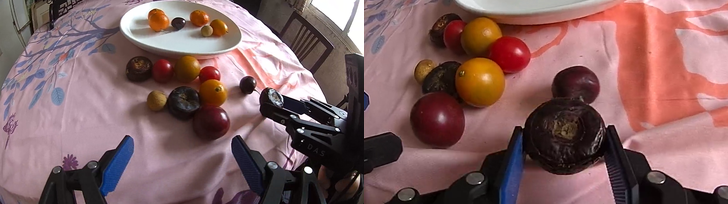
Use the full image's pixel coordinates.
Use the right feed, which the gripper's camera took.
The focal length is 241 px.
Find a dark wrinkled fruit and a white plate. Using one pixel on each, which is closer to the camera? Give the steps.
Dark wrinkled fruit: pixel (566, 141), depth ~ 10.8 cm
White plate: pixel (531, 1), depth ~ 24.7 cm
Depths: 10.8 < 24.7
Closer: dark wrinkled fruit
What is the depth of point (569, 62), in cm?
19.1
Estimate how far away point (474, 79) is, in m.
0.151
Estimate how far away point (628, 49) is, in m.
0.189
